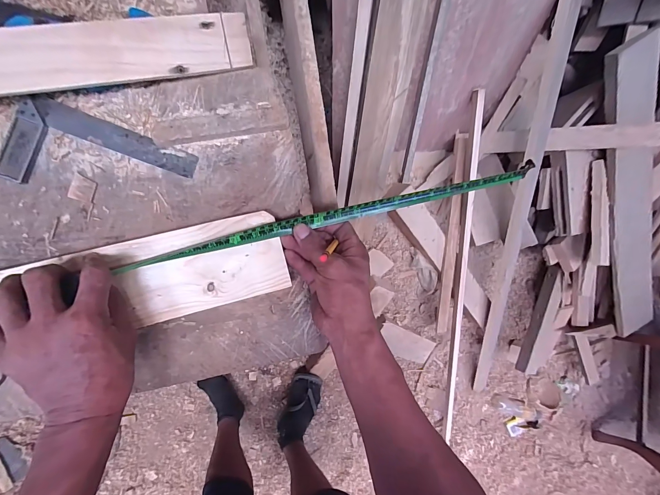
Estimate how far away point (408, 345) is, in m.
1.065
